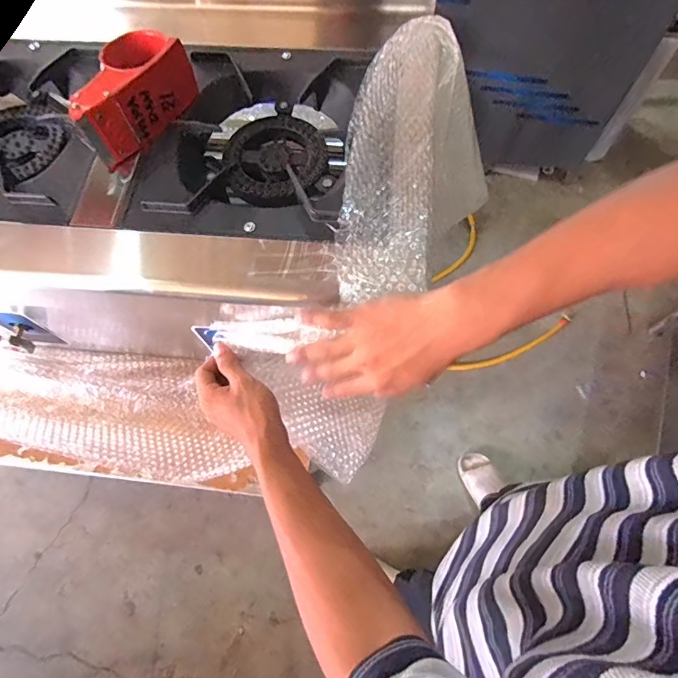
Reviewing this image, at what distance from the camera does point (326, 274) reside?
0.45 m

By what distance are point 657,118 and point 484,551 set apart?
94.45 inches

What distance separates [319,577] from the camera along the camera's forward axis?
37.7 centimetres

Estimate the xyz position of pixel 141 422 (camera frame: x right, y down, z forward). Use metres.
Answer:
(-0.301, 0.127, 0.665)

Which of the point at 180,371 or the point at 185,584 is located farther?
the point at 185,584

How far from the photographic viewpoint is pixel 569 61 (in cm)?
155.4

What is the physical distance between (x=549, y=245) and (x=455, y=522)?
1.21 m

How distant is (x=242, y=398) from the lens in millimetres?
473

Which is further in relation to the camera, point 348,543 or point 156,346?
point 156,346

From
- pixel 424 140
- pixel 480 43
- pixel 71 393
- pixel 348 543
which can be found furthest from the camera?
pixel 480 43

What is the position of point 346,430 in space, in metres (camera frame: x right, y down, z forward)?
(0.011, 0.128, 0.610)

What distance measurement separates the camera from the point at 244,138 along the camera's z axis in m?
0.58

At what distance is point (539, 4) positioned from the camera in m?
1.37

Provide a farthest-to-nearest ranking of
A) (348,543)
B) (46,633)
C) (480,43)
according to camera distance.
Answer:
1. (480,43)
2. (46,633)
3. (348,543)

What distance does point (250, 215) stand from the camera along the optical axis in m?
0.48

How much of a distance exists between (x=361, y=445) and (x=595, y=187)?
1.86m

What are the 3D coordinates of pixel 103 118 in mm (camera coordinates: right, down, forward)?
(-252, -236, 466)

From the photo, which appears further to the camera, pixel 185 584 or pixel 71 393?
pixel 185 584

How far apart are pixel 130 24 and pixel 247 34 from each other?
174mm

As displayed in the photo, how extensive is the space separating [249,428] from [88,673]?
52.28 inches

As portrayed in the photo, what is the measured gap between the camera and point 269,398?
1.586 feet

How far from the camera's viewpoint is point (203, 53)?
22.47 inches

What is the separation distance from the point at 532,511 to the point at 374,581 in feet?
0.70
